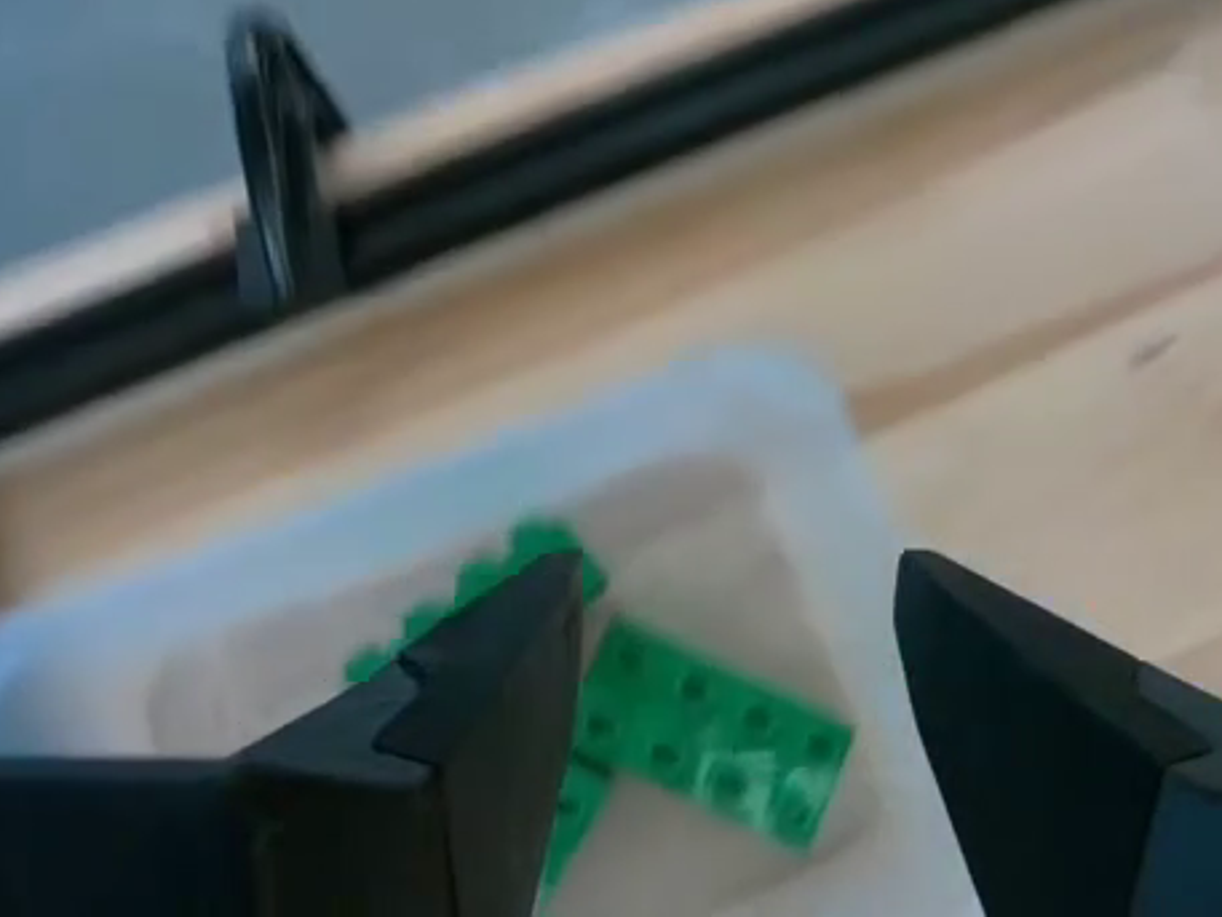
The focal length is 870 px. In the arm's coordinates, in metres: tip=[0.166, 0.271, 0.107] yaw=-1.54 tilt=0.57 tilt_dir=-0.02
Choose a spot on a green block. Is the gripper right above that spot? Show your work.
Green block: at (712, 733)
Going straight down, the gripper lands at: (699, 617)
Gap right in the picture ≈ 0.001 m
Gap up in the picture ≈ -0.026 m
Picture right, in the arm's axes = (cos(yaw), sin(yaw)) = (cos(-1.54), sin(-1.54)) = (0.031, -1.000)
Picture up, in the arm's axes = (-sin(yaw), cos(yaw)) = (1.000, 0.031)
Move = gap right × picture right + gap up × picture up = 0.001 × (0.031, -1.000) + (-0.026) × (1.000, 0.031) = (-0.026, -0.002) m
New position = tip + move = (0.166, 0.271) + (-0.026, -0.002) = (0.140, 0.269) m
Distance to move = √((-0.026)² + (-0.002)²) = 0.026 m
Lined up (within 0.02 m)? 0.026 ≥ 0.02, so no
